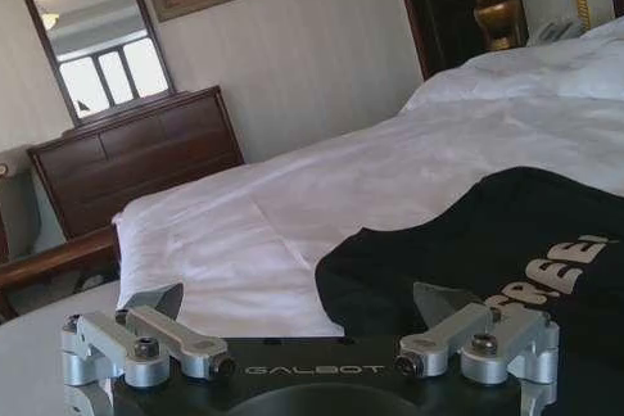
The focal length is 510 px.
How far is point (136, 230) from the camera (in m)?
1.32
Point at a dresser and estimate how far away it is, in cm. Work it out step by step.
Location: (171, 141)
Opposite edges: (49, 194), (227, 117)
Size in pixels = sqrt((227 - 49)^2 + (194 - 117)^2) = 194 px
Actual size: about 112.8 cm
Distance from the camera = focal length * actual size / size in pixels = 510 * 112.8 / 194 = 296.5 cm
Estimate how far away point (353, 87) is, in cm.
372.9
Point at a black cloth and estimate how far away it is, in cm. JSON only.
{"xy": [533, 238], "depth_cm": 60.4}
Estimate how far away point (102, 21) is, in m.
3.24
